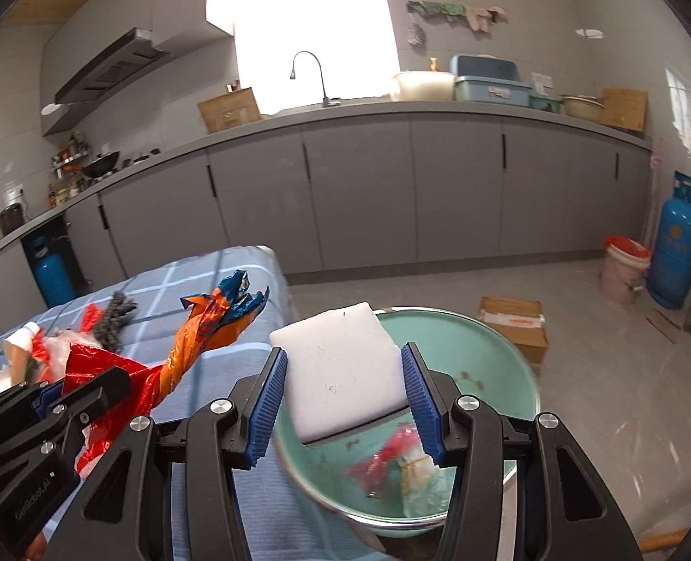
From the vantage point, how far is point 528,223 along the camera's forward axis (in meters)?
1.123

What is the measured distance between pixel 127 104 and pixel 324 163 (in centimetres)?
174.0

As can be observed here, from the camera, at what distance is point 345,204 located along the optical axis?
1141mm

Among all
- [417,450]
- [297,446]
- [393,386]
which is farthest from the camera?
[417,450]

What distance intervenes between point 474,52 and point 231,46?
4.833 ft

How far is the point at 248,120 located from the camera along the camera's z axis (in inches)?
52.26

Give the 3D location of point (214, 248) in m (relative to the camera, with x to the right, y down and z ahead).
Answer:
(-0.625, -0.154, 1.258)

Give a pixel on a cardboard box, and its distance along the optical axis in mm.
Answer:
(515,324), 695 mm

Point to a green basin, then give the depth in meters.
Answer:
(483,347), 0.254 meters

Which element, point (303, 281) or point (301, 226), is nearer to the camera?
point (301, 226)

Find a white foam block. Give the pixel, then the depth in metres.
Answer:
[345,370], 0.114 metres

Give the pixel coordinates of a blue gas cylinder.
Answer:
(679, 245)

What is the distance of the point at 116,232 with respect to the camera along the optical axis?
1.223 meters

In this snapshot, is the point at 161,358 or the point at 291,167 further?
the point at 291,167

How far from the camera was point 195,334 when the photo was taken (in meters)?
0.142

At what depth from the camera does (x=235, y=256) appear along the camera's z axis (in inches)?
18.96

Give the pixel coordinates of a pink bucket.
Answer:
[624,268]

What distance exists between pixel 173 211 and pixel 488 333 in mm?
1389

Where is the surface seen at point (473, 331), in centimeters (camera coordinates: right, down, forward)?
(12.8, 5.0, 26.1)

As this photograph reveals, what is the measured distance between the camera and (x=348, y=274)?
1308 millimetres

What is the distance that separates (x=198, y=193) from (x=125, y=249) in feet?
2.122

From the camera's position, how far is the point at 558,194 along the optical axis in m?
1.038
